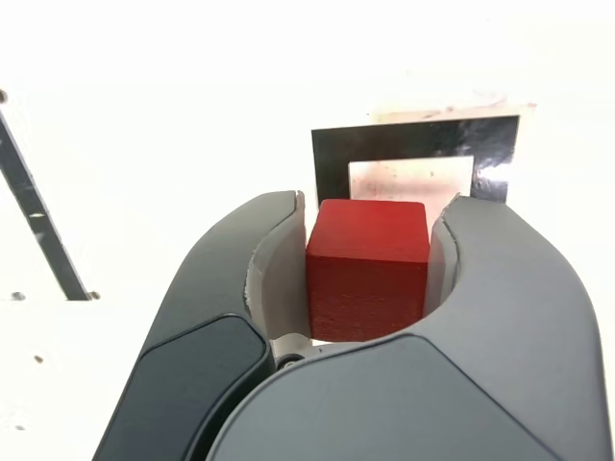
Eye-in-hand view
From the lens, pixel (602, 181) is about 7 inches away.
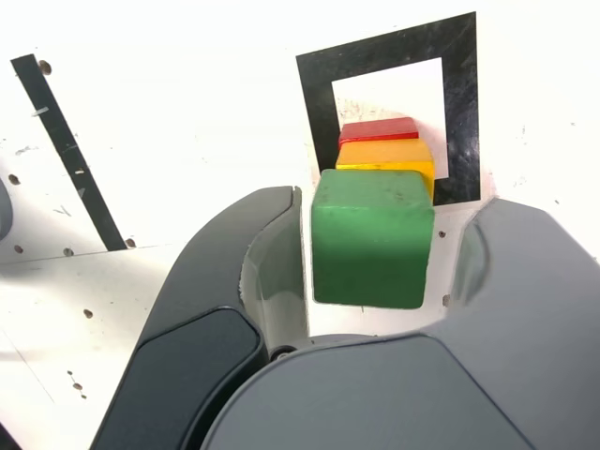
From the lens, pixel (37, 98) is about 10 inches away.
